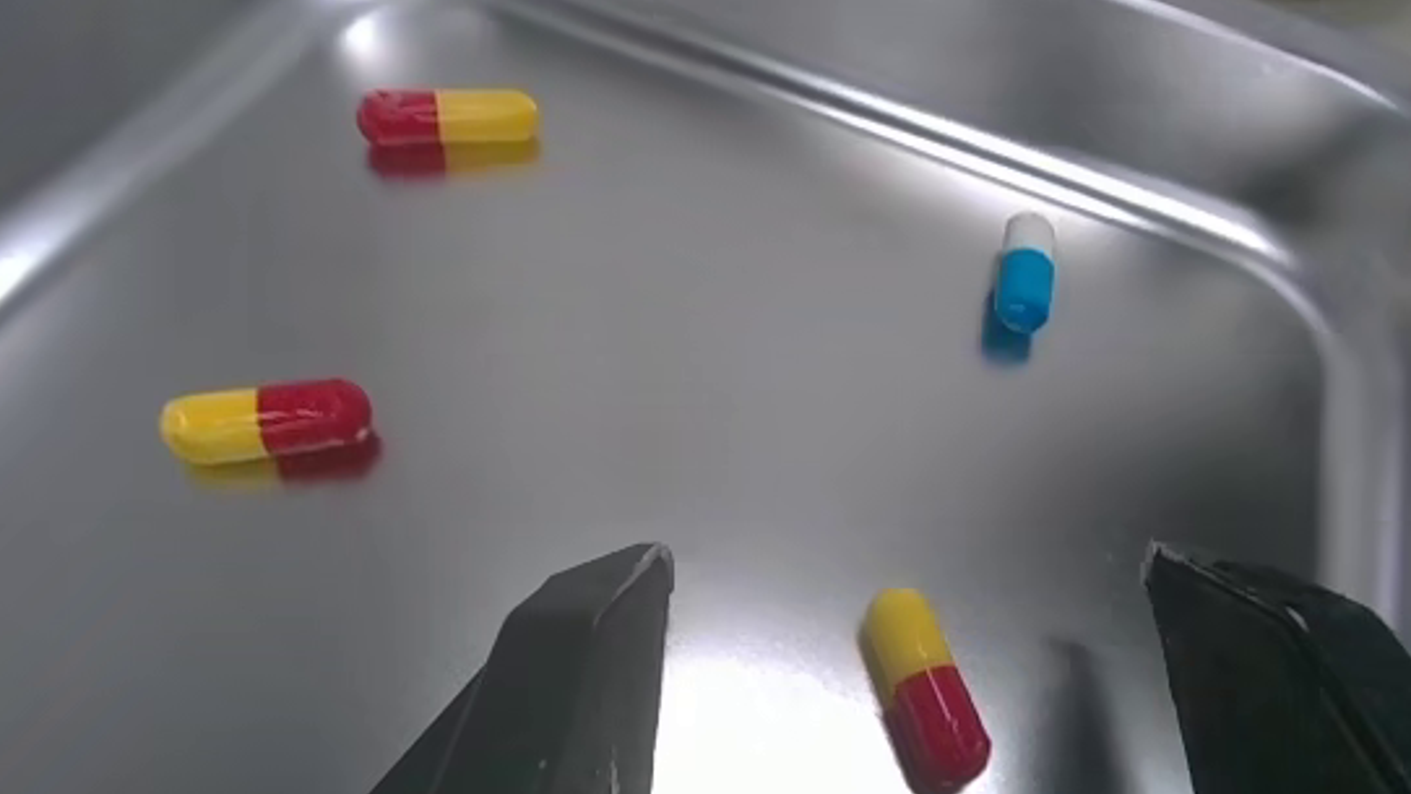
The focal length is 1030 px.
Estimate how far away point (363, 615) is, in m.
0.103
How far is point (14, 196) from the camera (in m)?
0.120
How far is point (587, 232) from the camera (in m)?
0.138
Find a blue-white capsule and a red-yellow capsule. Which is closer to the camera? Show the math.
Blue-white capsule: at (1032, 243), depth ≈ 14.0 cm
Red-yellow capsule: at (928, 701), depth ≈ 10.1 cm
Comparison: 10.1 < 14.0
Closer: red-yellow capsule
